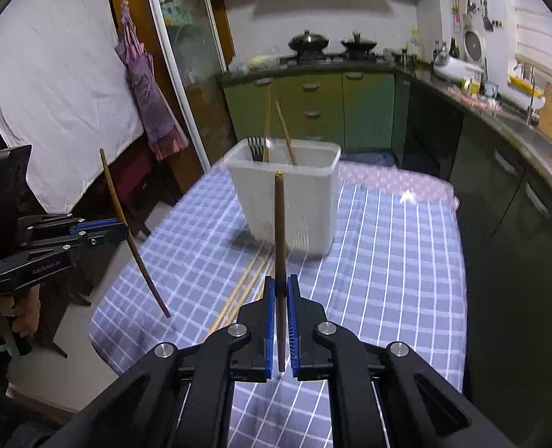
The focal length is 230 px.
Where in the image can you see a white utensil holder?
(290,198)

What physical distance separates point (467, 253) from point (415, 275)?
752 millimetres

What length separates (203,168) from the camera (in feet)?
4.521

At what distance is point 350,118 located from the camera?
5.265 ft

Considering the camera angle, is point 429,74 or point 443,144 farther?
point 429,74

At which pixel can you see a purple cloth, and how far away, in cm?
(146, 88), 95.0 cm

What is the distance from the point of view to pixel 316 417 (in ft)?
0.633

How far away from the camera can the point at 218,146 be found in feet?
5.162

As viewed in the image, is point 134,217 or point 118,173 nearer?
point 118,173

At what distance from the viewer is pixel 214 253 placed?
0.393 meters

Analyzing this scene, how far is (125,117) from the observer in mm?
1002

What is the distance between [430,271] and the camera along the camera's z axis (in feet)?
0.964

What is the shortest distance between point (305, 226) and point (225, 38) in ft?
6.776

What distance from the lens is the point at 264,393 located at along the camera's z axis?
22.4 centimetres

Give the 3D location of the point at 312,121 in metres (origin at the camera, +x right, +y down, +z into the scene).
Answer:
(0.282, -0.794, 1.666)

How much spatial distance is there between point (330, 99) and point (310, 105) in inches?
6.19

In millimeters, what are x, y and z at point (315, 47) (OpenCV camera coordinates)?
(297, -1345, 1387)

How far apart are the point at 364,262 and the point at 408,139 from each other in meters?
1.399

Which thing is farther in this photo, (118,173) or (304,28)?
(304,28)
